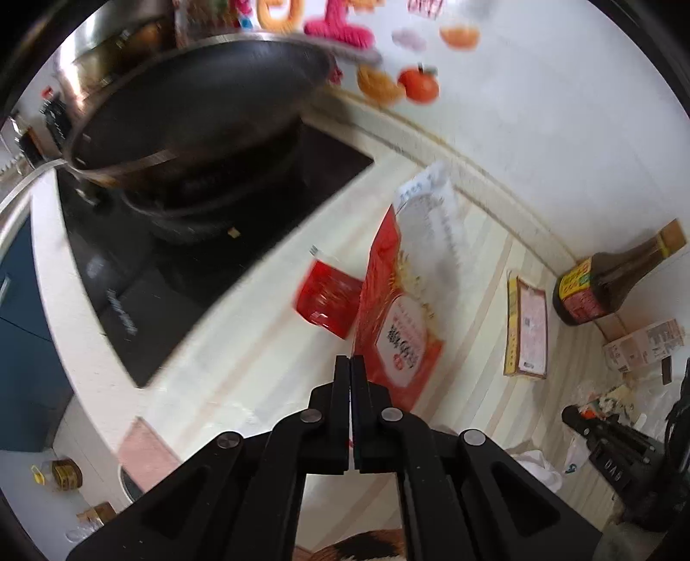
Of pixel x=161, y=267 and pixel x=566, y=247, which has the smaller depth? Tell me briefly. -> That would be pixel x=161, y=267.
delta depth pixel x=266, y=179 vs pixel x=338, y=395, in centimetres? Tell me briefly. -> 20.7 centimetres farther.
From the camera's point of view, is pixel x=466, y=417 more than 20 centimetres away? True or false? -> true
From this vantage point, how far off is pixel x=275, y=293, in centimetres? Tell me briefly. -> Somewhere near 26.8 centimetres.
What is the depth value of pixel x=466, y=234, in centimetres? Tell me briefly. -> Close to 32.8 centimetres.
